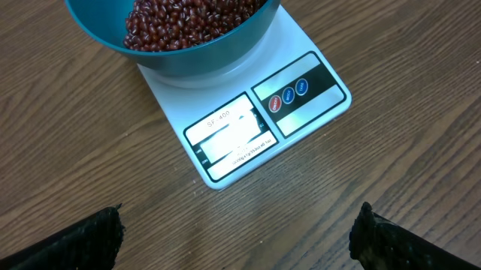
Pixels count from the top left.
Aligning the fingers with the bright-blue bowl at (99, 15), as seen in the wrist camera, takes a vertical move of 7.4 centimeters up.
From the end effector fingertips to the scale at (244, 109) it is 13.6 centimeters.
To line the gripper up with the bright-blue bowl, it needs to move 11.2 centimeters to the left.
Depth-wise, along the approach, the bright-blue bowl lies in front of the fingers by 14.2 centimeters.
